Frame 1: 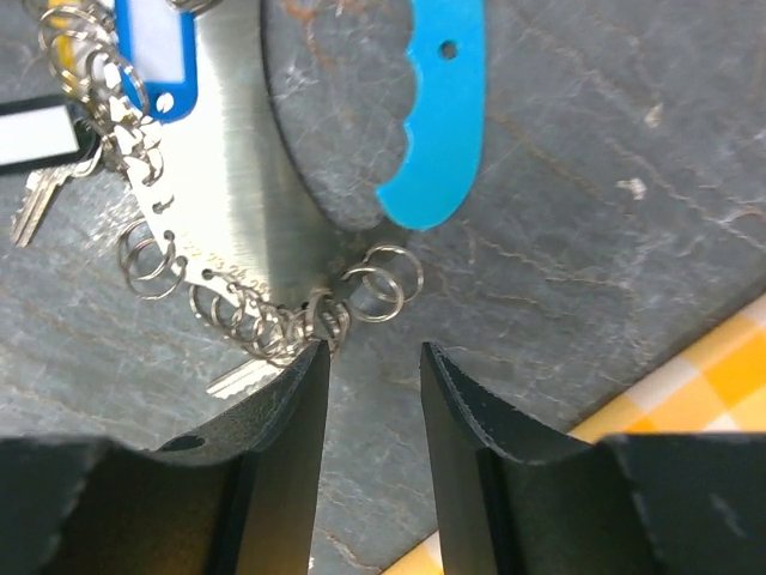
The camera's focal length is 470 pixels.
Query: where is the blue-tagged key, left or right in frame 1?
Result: left
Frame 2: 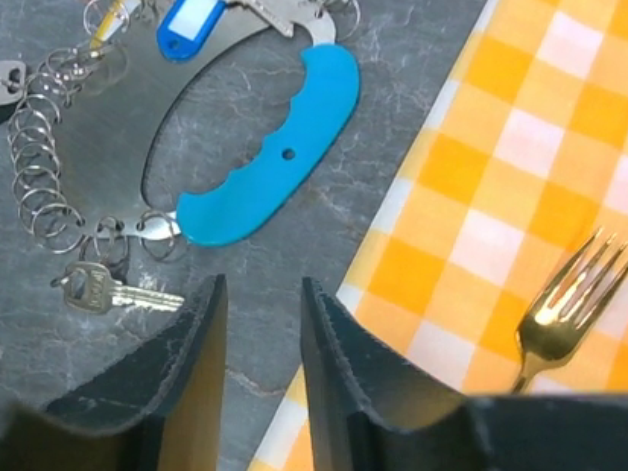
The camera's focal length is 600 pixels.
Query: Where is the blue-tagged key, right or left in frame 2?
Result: left
